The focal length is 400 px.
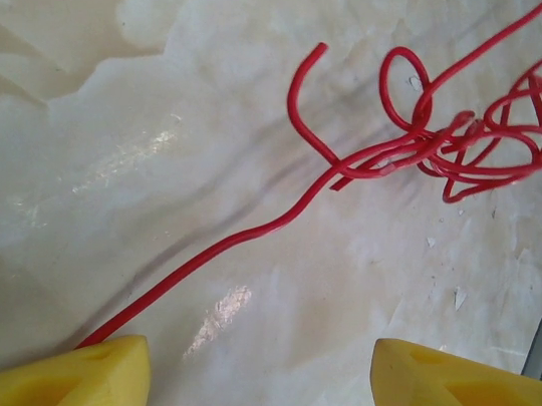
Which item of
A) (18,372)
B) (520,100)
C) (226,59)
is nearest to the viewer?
(18,372)

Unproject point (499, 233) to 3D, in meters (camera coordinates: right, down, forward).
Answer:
(0.147, 0.019, 0.257)

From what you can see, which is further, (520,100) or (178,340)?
(520,100)

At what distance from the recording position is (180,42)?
10.9 centimetres

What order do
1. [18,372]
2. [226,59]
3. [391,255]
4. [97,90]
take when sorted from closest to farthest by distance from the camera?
[18,372], [97,90], [226,59], [391,255]

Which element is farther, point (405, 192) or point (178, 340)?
point (405, 192)

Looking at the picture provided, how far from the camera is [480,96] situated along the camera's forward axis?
248mm

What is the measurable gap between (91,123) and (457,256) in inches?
7.63

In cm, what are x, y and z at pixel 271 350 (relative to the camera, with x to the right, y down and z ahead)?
(0.0, 4.7, 12.4)

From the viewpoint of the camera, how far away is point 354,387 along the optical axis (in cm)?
15.1

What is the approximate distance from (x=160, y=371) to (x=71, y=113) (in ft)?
0.220

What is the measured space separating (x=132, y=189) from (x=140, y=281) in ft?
0.075

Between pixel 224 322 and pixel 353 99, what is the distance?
3.99 inches

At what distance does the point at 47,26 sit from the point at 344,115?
4.15 inches

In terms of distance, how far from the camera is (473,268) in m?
0.227

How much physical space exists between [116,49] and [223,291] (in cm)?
7.0

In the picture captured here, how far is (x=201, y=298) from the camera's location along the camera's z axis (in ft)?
0.356

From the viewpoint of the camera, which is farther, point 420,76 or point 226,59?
point 420,76

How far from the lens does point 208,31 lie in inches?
4.56

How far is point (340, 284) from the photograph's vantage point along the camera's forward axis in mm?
149

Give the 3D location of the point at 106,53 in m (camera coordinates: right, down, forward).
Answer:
(-0.040, -0.036, 0.095)

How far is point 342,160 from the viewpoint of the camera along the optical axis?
13.9 cm

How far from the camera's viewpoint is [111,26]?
97 millimetres
